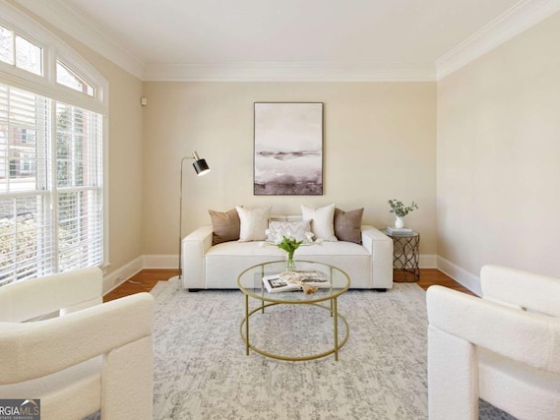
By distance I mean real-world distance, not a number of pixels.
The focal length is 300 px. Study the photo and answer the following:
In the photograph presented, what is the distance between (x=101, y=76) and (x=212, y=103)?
1.33m

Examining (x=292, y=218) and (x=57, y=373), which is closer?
(x=57, y=373)

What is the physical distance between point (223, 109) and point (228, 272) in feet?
7.47

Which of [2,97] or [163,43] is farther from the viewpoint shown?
[163,43]

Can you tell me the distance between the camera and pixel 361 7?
2.62 meters

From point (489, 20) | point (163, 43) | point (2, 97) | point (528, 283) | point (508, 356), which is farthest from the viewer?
point (163, 43)

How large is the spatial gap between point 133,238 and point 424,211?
402 centimetres

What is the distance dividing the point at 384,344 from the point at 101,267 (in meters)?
3.02

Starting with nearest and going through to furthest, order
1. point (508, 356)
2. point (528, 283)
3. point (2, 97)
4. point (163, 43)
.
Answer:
1. point (508, 356)
2. point (528, 283)
3. point (2, 97)
4. point (163, 43)

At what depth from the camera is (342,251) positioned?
3.38 metres

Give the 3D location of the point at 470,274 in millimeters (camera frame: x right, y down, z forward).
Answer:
(2230, 759, 3392)

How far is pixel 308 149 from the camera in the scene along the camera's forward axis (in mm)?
4147

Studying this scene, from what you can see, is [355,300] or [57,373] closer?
[57,373]

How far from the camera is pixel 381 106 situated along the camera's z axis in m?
4.12

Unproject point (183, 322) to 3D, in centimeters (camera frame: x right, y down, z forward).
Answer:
(-86, 100, 270)

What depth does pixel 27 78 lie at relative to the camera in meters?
2.35

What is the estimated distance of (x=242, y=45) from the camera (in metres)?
3.46

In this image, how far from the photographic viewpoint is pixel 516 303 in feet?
5.28

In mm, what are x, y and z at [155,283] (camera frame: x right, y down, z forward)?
(-1523, 904, 3724)

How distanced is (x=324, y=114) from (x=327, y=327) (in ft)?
9.35

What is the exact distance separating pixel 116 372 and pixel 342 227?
2944 millimetres

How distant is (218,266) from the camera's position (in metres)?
3.36

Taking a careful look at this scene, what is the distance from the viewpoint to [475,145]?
3284 mm
